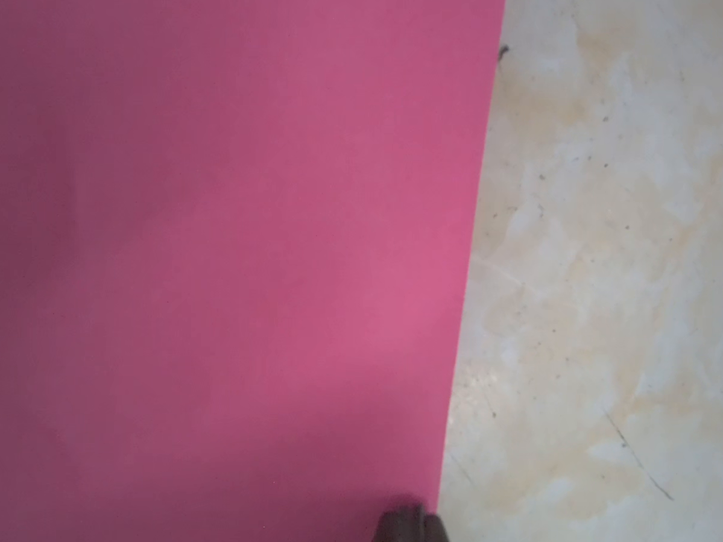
<question>Can you tell how far point (449, 164) is from the camera, in centimeters?</question>
<answer>About 9.5 centimetres</answer>
<question>If I'm looking through this camera, how far away is the paper at (181, 226), in centimeters?</question>
<answer>About 8.3 centimetres</answer>
<question>how far away is the paper at (181, 226) from point (536, 437)
Measure in centimeters.</question>
<answer>About 9.7 centimetres</answer>
